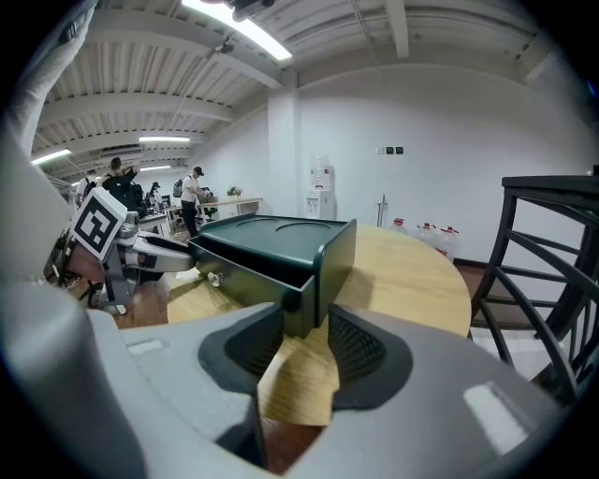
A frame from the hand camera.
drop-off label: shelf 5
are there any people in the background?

yes, there are a few people in the background on the left.

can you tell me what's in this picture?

a gripper is in front of a dark green box with an open drawer on a round wooden table, in a white-walled room with people in the background.

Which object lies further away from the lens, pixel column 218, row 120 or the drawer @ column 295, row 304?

pixel column 218, row 120

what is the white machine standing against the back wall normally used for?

it looks like a water dispenser, which is used for getting drinking water.

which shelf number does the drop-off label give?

the label says shelf 5.

